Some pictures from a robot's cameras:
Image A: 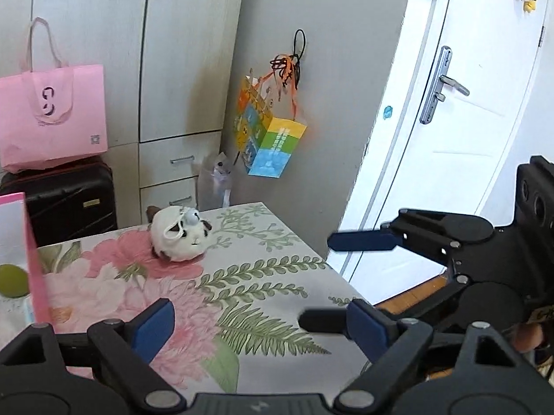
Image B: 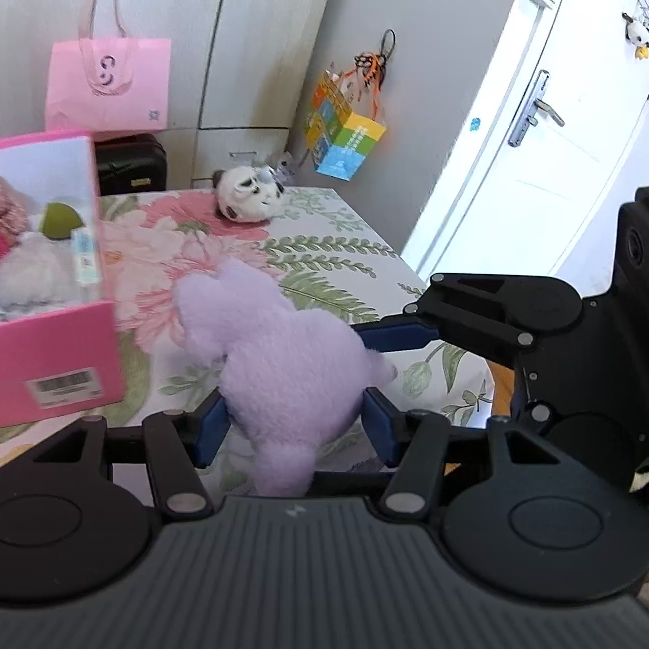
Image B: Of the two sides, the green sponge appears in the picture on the left.
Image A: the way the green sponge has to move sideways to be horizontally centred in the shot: right.
